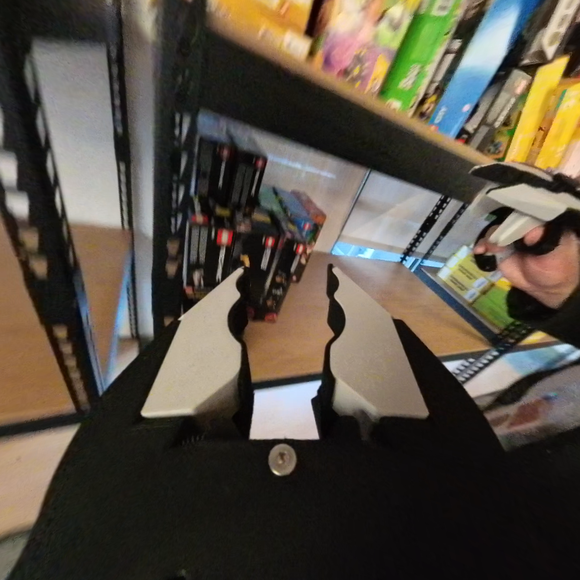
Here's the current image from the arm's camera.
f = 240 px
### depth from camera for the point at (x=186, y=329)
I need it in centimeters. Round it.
The depth is 9 cm.

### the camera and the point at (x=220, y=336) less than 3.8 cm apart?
No.

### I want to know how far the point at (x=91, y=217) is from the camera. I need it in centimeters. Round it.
Looks like 77 cm.

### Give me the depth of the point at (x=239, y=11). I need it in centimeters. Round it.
31 cm, roughly.

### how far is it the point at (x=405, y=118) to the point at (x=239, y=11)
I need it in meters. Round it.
Estimated: 0.26 m.

